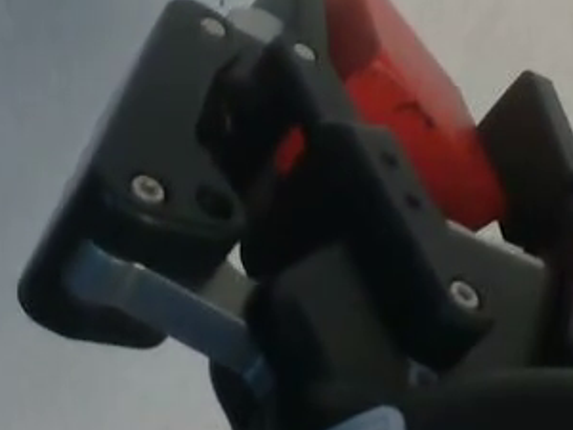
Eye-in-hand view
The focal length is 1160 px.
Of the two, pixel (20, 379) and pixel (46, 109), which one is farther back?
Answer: pixel (20, 379)
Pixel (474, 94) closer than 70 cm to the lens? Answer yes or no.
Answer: yes
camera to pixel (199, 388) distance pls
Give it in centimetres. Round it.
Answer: 49
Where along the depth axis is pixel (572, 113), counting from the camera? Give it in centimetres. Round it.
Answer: 44
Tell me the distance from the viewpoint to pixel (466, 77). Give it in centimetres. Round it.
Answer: 42
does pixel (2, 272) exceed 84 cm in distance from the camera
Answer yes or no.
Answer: no
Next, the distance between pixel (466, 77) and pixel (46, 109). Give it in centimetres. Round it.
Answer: 15
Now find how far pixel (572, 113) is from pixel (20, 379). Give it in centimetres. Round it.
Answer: 24
